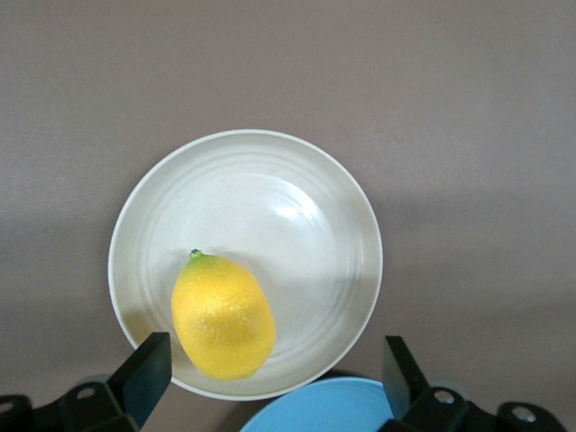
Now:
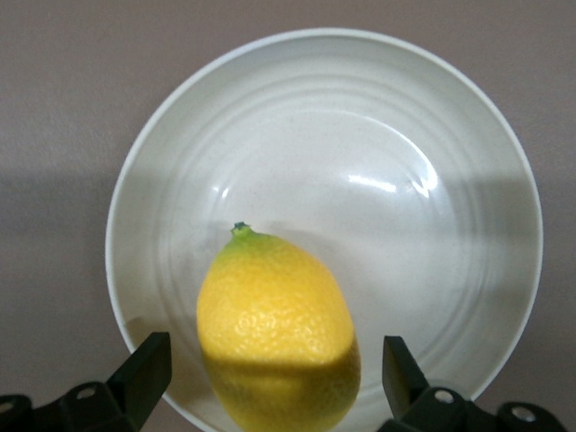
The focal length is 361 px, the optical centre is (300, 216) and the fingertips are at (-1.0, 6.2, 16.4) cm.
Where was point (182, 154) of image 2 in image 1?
[153, 208]
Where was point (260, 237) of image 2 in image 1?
[208, 257]
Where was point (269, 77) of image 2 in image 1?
[207, 157]
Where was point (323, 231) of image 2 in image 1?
[249, 250]
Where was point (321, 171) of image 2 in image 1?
[245, 211]
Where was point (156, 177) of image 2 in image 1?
[137, 225]
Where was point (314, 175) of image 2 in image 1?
[240, 214]
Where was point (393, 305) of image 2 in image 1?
[299, 294]
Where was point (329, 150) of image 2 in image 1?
[249, 198]
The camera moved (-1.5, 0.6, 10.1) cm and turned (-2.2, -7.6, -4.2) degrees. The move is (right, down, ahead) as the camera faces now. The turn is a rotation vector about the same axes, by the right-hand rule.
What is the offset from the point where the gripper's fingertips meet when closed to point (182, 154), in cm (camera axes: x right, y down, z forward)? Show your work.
In image 1: (153, 208)
Lens distortion: small
Corrected for the turn = (153, 208) rotated by (2.2, 7.6, 4.2) degrees = (207, 186)
Shift in y = 186 - 154 = 32 px
Pixels from centre = 186 - 216 = -30 px
Depth = (focal length * move down - pixels from centre * move ahead) / shift = (361 * 0.6 - (-30) * 10.1) / 32 = (216.6 - (-303)) / 32 = 519.6 / 32 = 16.2 cm
Right of the camera = (x - centre x) * depth / focal length = (182 - 300) * 16.2 / 361 = -5.3 cm
Down from the camera = (y - centre y) * depth / focal length = (154 - 216) * 16.2 / 361 = -2.8 cm
Offset = (right, down, depth) - fingertips = (-5.3, -2.8, 16.2) - (-1.0, 6.2, 16.4) = (-4.3, -9.0, -0.2) cm
If I closed now, would that point be between the fingertips? no
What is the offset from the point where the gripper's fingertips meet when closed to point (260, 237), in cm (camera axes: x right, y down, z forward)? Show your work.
In image 1: (208, 257)
Lens distortion: small
Corrected for the turn = (208, 257) rotated by (2.2, 7.6, 4.2) degrees = (256, 237)
Shift in x = 256 - 260 = -4 px, too small to triangulate
Depth by eye ~ 14.7 cm
Right of the camera = (x - centre x) * depth / focal length = (260 - 300) * 14.7 / 361 = -1.6 cm
Down from the camera = (y - centre y) * depth / focal length = (237 - 216) * 14.7 / 361 = 0.9 cm
Offset = (right, down, depth) - fingertips = (-1.6, 0.9, 14.7) - (-1.0, 6.2, 16.4) = (-0.6, -5.3, -1.7) cm
If I closed now, would that point be between the fingertips? no
